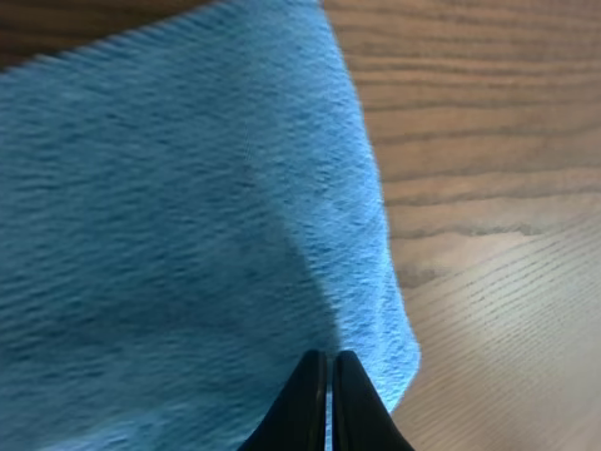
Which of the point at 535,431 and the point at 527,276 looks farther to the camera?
the point at 535,431

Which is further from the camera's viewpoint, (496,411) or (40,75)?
(496,411)

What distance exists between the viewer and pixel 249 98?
100mm

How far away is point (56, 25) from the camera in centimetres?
9.8

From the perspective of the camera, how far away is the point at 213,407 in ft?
0.312

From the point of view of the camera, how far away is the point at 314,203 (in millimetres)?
109

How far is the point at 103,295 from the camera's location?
88 mm

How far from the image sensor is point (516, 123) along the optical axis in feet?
0.623

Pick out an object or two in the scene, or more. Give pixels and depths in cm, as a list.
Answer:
- cloth (138, 226): 9.2 cm

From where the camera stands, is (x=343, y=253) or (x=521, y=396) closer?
(x=343, y=253)

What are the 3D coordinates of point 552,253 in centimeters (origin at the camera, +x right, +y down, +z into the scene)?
(14.7, 1.6, 22.7)

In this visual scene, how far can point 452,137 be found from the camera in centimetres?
16.9

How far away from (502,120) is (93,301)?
180mm

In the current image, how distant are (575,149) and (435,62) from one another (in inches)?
4.89

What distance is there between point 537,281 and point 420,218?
0.108 meters

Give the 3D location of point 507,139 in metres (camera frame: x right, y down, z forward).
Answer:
(0.099, -0.041, 0.188)

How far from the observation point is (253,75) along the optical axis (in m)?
0.100

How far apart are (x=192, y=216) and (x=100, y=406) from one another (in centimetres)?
4.4
